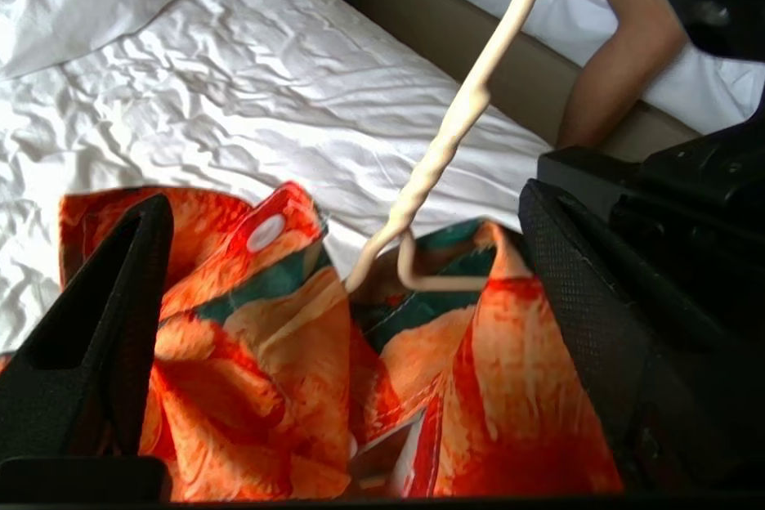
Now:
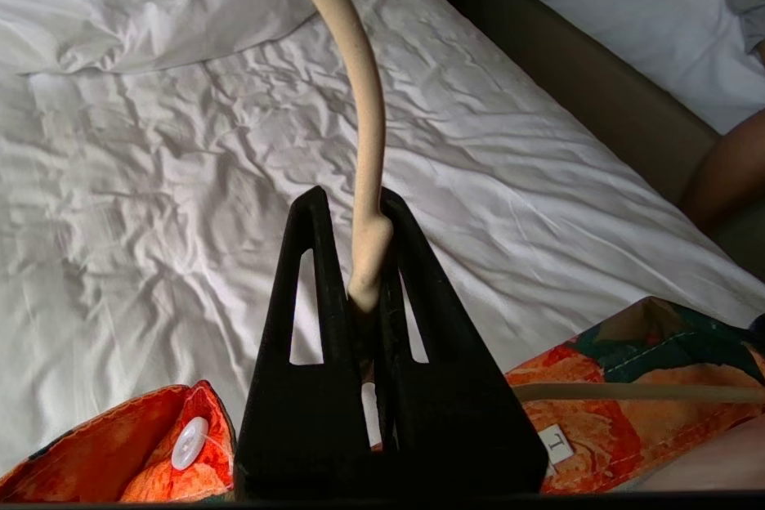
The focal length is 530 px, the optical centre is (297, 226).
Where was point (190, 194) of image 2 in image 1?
[53, 194]
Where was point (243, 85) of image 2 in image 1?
[103, 81]
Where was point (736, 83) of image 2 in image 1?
[587, 18]
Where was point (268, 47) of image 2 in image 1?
[127, 41]
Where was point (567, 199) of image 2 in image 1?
[428, 139]
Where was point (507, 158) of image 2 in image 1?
[368, 110]
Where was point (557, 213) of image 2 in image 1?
[419, 153]
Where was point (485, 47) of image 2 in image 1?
[343, 12]
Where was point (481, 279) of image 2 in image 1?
[351, 227]
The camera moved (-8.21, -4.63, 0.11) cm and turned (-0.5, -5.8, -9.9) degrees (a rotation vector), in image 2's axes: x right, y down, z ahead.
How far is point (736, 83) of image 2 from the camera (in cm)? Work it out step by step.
In image 1: (587, 18)
Lens distortion: too large to triangulate
Estimated depth ≈ 105.8 cm
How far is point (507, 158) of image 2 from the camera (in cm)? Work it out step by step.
In image 1: (368, 110)
Lens distortion: small
With the camera's turn undone = (368, 110) rotated by (0.5, 5.8, 9.9) degrees = (443, 122)
Shift in x = 443 - 507 = -64 px
Pixels from centre = 443 - 297 = 146 px
Depth = (focal length × move right - pixels from centre × move ahead) / shift = (530 × (-8.21) - 146 × 0.11) / (-64) = (-4351.3 - 16.06) / (-64) = -4367.36 / (-64) = 68.2 cm
